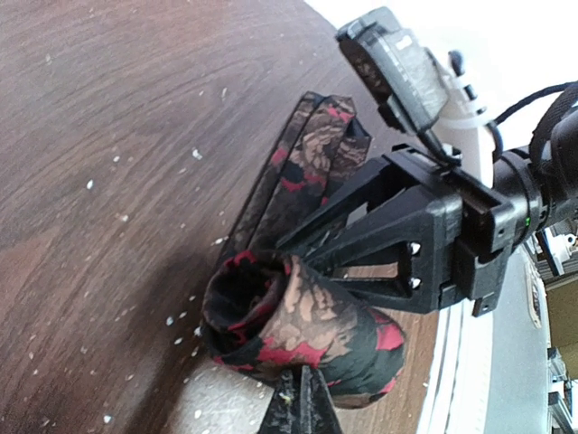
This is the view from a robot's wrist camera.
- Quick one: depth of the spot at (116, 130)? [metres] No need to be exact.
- roughly 0.15 m
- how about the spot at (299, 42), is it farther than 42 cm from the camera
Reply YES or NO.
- NO
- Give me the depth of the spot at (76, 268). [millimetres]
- roughly 110 mm
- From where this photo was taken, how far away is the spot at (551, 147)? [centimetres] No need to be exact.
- roughly 12 cm
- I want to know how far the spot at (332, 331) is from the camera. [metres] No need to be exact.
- roughly 0.09 m
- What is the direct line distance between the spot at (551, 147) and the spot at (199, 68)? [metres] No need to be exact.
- roughly 0.24 m
